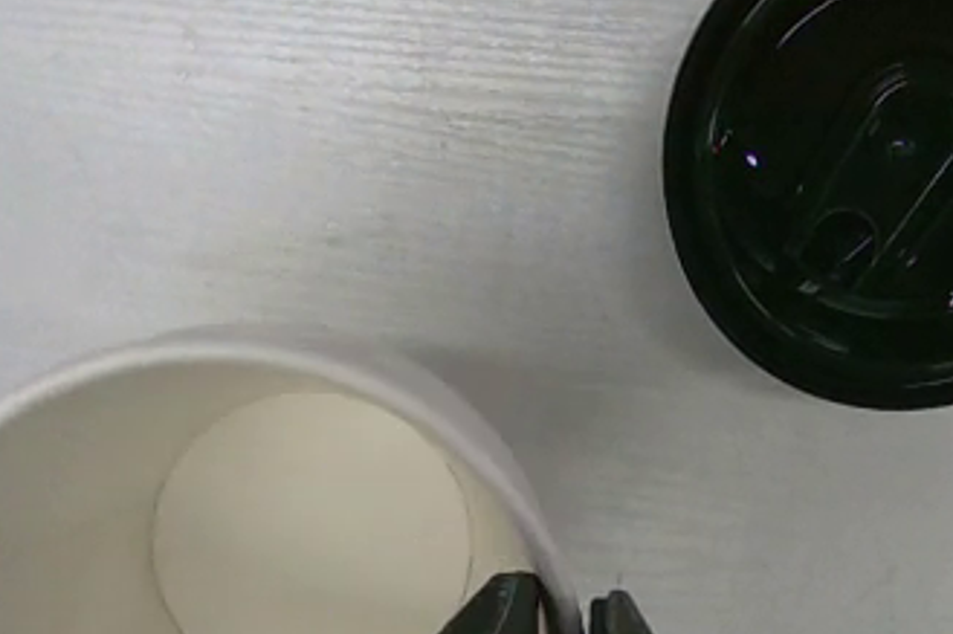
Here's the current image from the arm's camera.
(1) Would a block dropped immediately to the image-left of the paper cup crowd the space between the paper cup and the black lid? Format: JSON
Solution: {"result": "no"}
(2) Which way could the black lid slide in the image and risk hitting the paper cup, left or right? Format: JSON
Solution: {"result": "left"}
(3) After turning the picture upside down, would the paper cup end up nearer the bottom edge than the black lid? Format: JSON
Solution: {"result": "no"}
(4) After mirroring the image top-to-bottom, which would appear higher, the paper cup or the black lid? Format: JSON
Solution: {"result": "the paper cup"}
